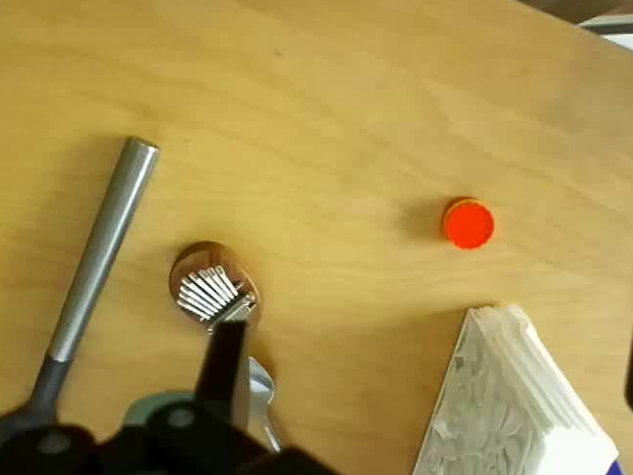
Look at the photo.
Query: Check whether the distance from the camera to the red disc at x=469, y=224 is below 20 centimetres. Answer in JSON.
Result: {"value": false}
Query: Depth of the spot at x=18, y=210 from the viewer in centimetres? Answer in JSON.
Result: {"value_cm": 48.1}
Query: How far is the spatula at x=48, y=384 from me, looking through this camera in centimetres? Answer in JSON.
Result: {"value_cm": 49.1}
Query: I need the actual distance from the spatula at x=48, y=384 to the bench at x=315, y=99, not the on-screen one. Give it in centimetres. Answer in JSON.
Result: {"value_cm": 26.8}
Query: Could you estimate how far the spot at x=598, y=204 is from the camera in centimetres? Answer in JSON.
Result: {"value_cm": 48.4}
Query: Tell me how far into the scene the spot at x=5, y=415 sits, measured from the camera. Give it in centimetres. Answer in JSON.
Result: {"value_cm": 53.0}
